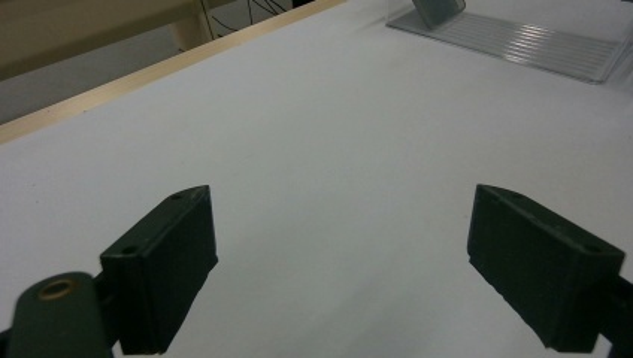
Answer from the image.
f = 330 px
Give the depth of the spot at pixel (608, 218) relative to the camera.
21.1 cm
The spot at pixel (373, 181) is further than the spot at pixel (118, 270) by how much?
18.1 cm
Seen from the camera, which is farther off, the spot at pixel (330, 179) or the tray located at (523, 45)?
The tray located at (523, 45)
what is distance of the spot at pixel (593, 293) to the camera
6.4 cm
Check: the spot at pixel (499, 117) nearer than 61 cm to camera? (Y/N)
Y
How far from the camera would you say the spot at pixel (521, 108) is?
30.0 cm
